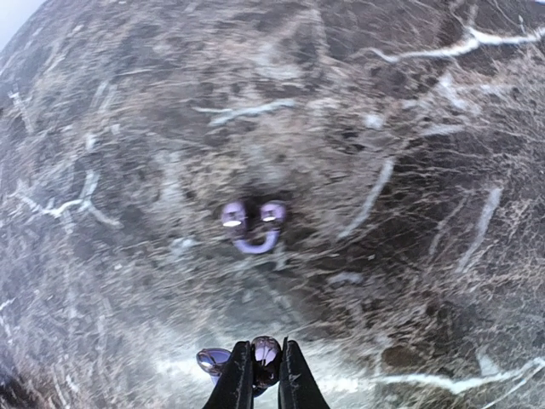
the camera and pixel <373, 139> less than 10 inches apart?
Yes
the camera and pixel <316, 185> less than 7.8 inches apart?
Yes
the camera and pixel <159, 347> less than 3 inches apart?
No
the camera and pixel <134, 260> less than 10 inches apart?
Yes
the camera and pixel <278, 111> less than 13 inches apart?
Yes
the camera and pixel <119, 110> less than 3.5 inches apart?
No
